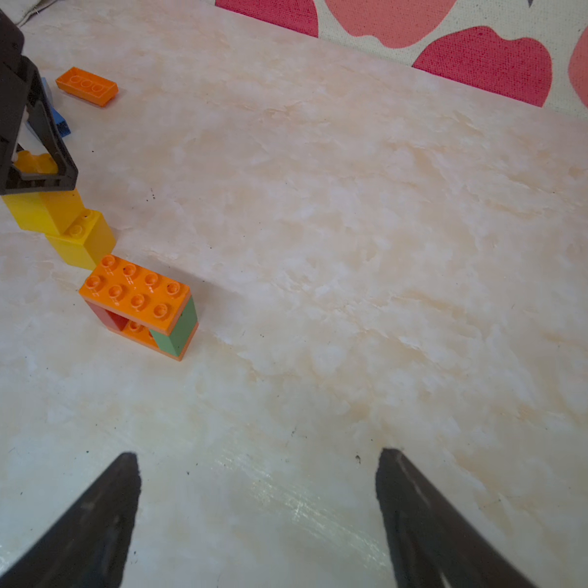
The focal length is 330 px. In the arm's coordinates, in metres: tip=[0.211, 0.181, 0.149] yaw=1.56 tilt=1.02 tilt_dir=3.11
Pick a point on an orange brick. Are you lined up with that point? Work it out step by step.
Orange brick: pixel (124, 288)
Going straight down, the gripper lands at: (247, 490)
Error right in the picture ≈ -0.083 m
Error up in the picture ≈ 0.101 m
Picture right, in the arm's axes = (cos(yaw), sin(yaw)) = (cos(1.56), sin(1.56)) = (0.011, 1.000)
Picture up, in the arm's axes = (-sin(yaw), cos(yaw)) = (-1.000, 0.011)
Move = error right × picture right + error up × picture up = -0.083 × (0.011, 1.000) + 0.101 × (-1.000, 0.011) = (-0.102, -0.082) m
Goal = tip + move = (0.211, 0.181) + (-0.102, -0.082) = (0.109, 0.099) m
Distance to move = √((-0.102)² + (-0.082)²) = 0.131 m
Lined up (within 0.02 m)? 0.131 ≥ 0.02, so no
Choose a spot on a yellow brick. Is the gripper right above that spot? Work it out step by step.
Yellow brick: pixel (88, 241)
Going straight down, the gripper lands at: (247, 490)
Error right in the picture ≈ -0.128 m
Error up in the picture ≈ 0.151 m
Picture right, in the arm's axes = (cos(yaw), sin(yaw)) = (cos(1.56), sin(1.56)) = (0.011, 1.000)
Picture up, in the arm's axes = (-sin(yaw), cos(yaw)) = (-1.000, 0.011)
Move = error right × picture right + error up × picture up = -0.128 × (0.011, 1.000) + 0.151 × (-1.000, 0.011) = (-0.152, -0.126) m
Goal = tip + move = (0.211, 0.181) + (-0.152, -0.126) = (0.059, 0.055) m
Distance to move = √((-0.152)² + (-0.126)²) = 0.197 m
Lined up (within 0.02 m)? 0.197 ≥ 0.02, so no
